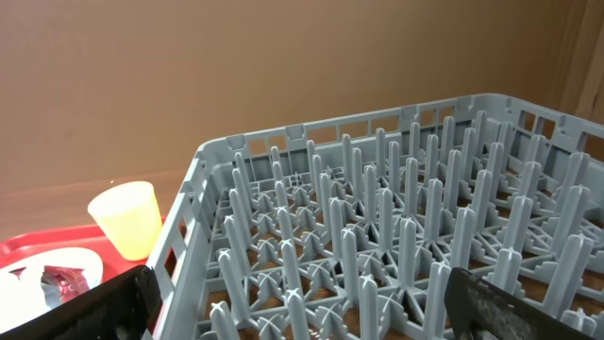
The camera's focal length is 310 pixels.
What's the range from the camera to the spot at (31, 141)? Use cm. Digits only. 61.5
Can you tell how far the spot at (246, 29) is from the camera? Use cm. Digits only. 54.2
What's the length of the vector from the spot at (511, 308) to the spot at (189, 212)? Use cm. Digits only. 32.8
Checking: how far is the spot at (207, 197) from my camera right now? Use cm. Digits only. 42.2
